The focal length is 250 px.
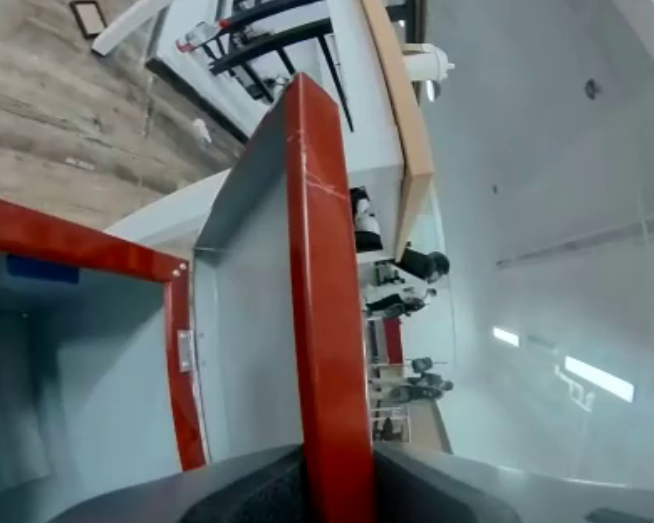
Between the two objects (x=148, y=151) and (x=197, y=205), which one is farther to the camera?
(x=148, y=151)

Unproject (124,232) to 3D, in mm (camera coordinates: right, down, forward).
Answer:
(-366, -69, 408)

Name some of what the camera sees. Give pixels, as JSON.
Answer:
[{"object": "red lid", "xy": [321, 312]}]

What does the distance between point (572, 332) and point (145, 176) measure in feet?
15.946

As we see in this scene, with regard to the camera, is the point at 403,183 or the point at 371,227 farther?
the point at 371,227

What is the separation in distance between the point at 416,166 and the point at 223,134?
1301mm

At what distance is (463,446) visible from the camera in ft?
9.855

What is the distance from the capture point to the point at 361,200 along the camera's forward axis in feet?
5.748

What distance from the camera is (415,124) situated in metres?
0.279

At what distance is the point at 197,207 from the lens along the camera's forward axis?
1.158 ft

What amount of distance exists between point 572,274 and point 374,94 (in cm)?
430.2

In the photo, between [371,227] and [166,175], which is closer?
[166,175]

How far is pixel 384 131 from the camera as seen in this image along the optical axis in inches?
11.36

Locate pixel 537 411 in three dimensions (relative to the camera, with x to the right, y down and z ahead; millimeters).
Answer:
(3845, 2514, 3206)

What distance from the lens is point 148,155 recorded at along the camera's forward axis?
783 mm

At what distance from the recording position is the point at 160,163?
0.832 meters

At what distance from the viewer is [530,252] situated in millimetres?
3853

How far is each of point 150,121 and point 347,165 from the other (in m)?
0.911
